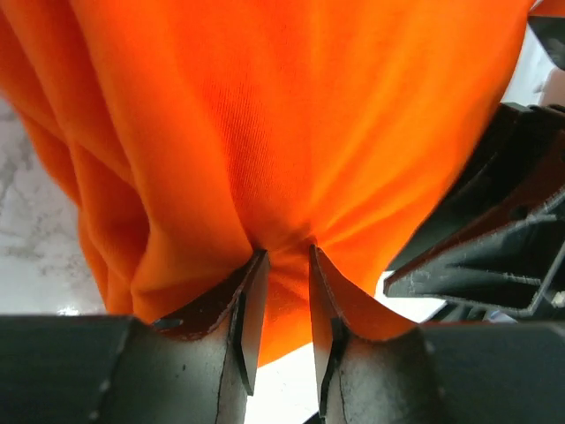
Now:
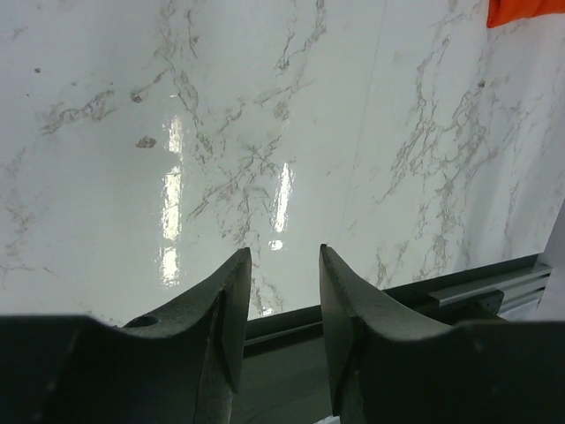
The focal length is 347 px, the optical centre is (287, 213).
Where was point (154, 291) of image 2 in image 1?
out of view
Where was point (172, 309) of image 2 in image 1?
on the gripper
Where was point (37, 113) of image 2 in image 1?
out of view
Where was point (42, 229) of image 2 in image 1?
out of view
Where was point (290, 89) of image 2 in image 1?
hidden
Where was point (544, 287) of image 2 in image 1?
out of view
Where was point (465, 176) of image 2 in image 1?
hidden
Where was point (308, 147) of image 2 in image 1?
hidden
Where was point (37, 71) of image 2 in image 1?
out of view
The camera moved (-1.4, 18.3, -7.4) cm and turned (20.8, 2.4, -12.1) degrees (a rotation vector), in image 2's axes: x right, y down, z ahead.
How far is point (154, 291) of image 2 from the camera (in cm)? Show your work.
In image 1: out of view, so can't triangulate
Depth by eye ~ 23.2 cm
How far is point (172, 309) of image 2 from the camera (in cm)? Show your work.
In image 1: it moves with the camera, so can't triangulate
Depth by eye ~ 8.2 cm
